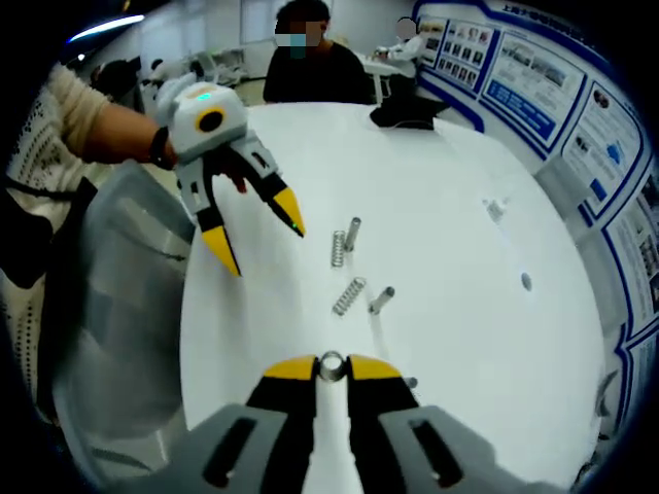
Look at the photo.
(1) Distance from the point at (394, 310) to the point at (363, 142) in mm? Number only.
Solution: 393
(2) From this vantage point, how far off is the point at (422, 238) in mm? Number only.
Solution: 326
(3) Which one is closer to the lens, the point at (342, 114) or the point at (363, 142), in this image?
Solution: point at (363, 142)
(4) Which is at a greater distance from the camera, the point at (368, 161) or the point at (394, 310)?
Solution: point at (368, 161)
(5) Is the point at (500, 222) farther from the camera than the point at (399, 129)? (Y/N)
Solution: N.
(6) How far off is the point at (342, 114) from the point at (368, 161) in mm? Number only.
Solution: 257
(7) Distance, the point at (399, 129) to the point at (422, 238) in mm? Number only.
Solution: 405
